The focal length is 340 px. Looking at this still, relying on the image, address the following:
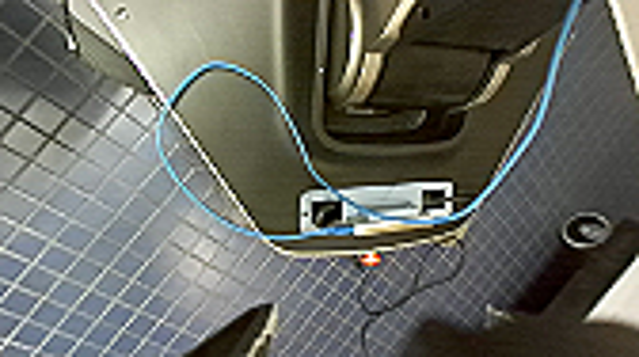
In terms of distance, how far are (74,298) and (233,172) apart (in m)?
0.497

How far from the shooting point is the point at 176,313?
69.7 centimetres

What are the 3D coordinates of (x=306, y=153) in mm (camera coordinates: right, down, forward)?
(-10, -37, 365)

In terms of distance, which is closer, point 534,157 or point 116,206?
point 116,206

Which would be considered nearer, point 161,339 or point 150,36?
point 150,36

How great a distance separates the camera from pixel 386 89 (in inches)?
12.27

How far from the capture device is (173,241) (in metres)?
0.656

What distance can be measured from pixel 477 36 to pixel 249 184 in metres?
0.246

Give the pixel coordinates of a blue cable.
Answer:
(161, 142)

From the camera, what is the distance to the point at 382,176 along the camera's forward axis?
1.343 ft

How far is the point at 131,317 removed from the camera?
26.09 inches

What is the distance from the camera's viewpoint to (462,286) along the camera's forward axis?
101.6 cm

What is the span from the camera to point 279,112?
0.352 meters

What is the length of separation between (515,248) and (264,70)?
1039mm

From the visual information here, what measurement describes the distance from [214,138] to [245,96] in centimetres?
5.1

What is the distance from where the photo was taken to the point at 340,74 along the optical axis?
1.025 feet

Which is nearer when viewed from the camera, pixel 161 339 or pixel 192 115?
pixel 192 115

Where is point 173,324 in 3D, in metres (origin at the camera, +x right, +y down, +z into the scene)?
(-0.293, 0.282, 0.701)
